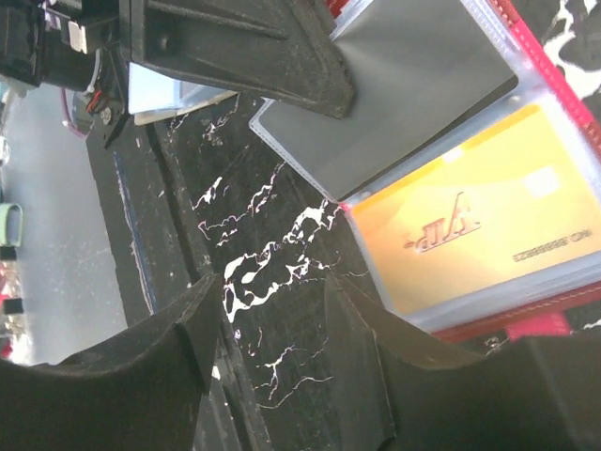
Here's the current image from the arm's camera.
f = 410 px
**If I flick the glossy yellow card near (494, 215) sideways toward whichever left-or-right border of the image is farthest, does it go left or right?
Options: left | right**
left

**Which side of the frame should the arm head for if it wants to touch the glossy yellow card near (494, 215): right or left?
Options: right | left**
right

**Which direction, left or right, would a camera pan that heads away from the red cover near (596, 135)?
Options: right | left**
left

